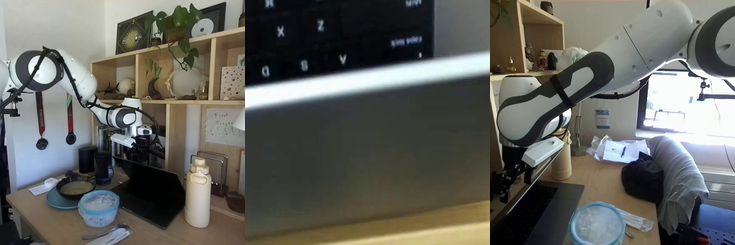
deeper of the surface at (357, 20) and the surface at (284, 101)	The surface at (357, 20).
the surface at (443, 71) observed depth	12.0 cm.
the surface at (488, 242) range from camera	36.5 cm.
measured depth of the surface at (414, 239)	35.3 cm.
the surface at (437, 228) camera depth	35.6 cm.
the surface at (473, 48) camera depth	31.0 cm.
the surface at (473, 48) to the surface at (437, 228) dist	10.7 cm.
the surface at (414, 239) / the surface at (488, 242) distance	4.3 cm.
